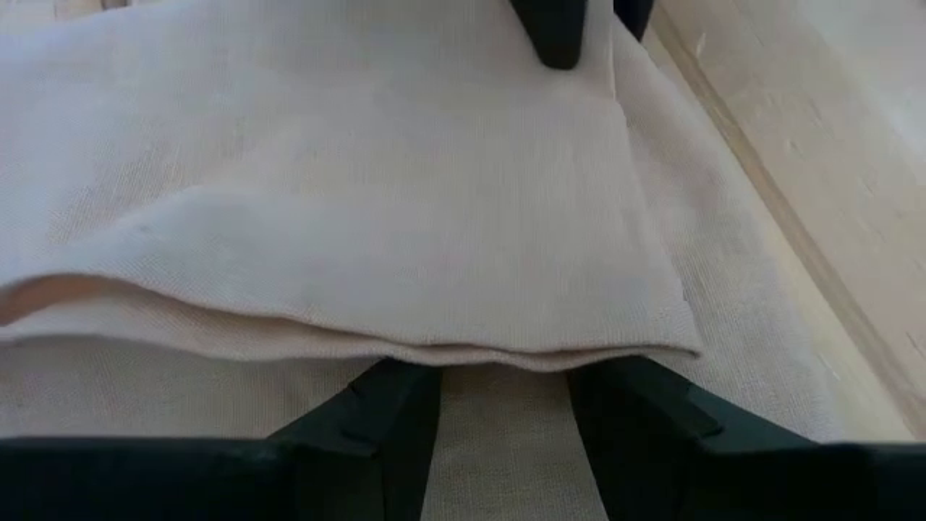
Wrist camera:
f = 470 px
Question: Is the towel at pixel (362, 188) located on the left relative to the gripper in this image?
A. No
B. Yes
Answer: B

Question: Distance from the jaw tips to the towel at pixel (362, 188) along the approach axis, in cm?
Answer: 1.9 centimeters

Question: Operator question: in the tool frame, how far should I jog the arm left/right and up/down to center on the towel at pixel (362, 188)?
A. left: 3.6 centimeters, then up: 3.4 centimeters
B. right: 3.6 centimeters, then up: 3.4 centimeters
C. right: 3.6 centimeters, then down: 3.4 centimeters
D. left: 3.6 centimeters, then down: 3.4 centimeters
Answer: A

